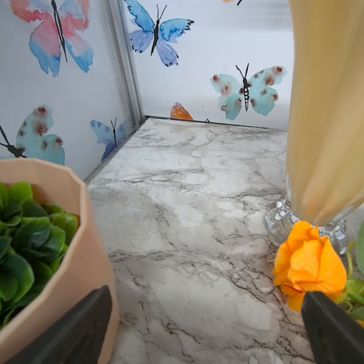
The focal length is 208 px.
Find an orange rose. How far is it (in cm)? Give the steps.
Location: (310, 263)
Edges: (275, 285), (334, 251)
Span in pixels = √((334 − 275)² + (285 − 251)²) = 68 px
Physical span ≈ 5.8 cm
Depth = focal length × physical span / span in pixels = 208 × 5.8 / 68 = 17.7 cm
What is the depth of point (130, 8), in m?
0.40
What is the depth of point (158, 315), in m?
0.19
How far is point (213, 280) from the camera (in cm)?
20.8
